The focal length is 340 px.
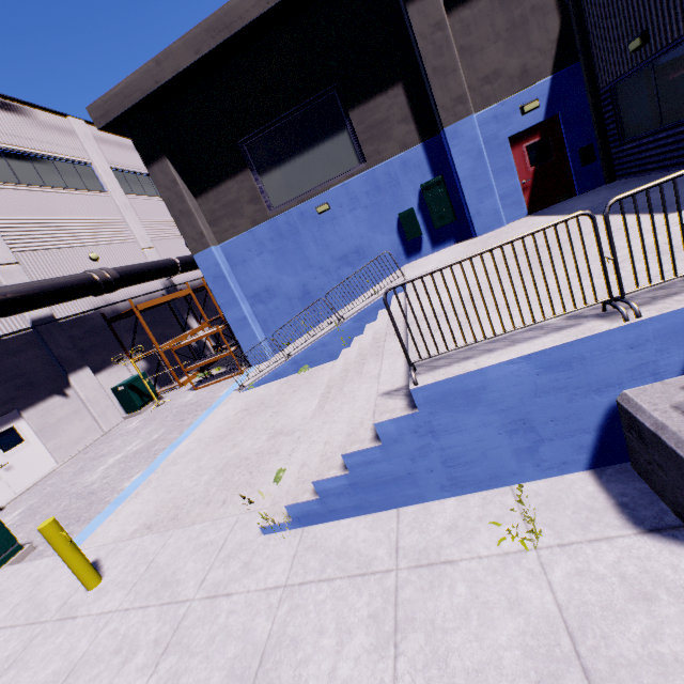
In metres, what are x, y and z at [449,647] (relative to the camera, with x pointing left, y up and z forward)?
(-0.80, -2.26, 2.54)

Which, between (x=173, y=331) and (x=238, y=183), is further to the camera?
(x=173, y=331)

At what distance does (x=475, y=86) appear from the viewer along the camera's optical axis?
34.0ft

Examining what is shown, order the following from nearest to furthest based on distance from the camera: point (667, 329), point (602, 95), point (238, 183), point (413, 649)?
1. point (413, 649)
2. point (667, 329)
3. point (602, 95)
4. point (238, 183)

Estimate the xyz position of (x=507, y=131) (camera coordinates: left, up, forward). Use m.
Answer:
(-5.12, 6.51, 10.60)

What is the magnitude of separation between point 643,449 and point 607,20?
11357 mm

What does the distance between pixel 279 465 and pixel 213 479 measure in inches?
62.2

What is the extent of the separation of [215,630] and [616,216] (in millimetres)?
8838

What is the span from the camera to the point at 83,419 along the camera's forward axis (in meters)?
14.1

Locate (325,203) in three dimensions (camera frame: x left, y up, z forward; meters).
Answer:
(0.58, 4.86, 12.01)

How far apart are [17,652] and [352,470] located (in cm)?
494

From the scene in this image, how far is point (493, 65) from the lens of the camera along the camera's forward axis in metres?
10.1

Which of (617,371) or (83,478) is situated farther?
(83,478)

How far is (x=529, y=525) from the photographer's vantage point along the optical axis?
3135mm

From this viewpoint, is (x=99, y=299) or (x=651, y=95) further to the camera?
(x=99, y=299)

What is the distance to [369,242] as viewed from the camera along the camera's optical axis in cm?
1266

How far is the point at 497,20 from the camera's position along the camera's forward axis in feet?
32.0

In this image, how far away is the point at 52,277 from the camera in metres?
14.9

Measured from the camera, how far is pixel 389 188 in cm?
1195

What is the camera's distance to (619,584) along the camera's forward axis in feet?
8.08

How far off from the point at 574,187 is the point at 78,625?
49.8 feet

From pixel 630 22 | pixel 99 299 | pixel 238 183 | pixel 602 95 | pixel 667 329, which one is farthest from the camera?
pixel 99 299

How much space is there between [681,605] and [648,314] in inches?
82.5
